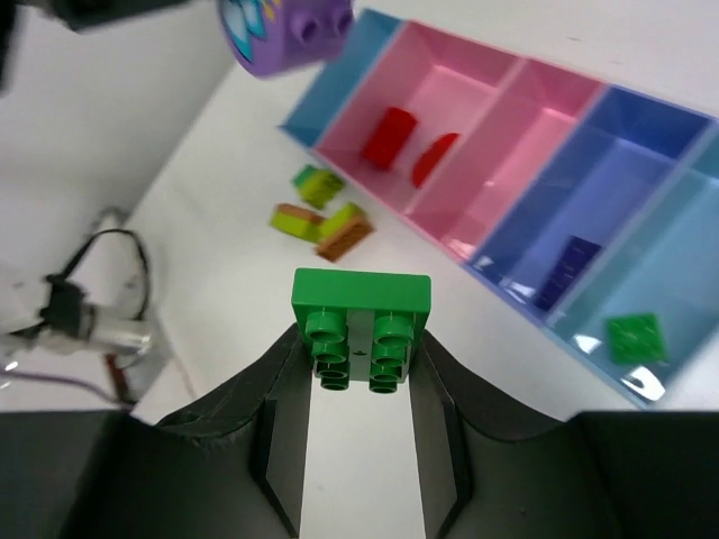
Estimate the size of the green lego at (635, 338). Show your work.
True size ~ 3.2 cm
Endpoints: (633, 316), (639, 363)
Size in pixels = sqrt((639 - 633)**2 + (363 - 316)**2) = 47 px
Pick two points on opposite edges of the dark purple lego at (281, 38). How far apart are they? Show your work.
True size ~ 4.4 cm
Endpoints: (227, 38), (345, 38)
Size in pixels = 345 - 227 = 118 px
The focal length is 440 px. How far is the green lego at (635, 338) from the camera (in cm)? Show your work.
Distance = focal length * true size / size in pixels = 440 * 3.2 / 47 = 30.0 cm
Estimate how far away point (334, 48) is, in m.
0.165
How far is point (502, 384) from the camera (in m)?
0.360
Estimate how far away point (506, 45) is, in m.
0.457
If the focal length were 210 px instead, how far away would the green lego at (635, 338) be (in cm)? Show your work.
Distance = focal length * true size / size in pixels = 210 * 3.2 / 47 = 14.3 cm
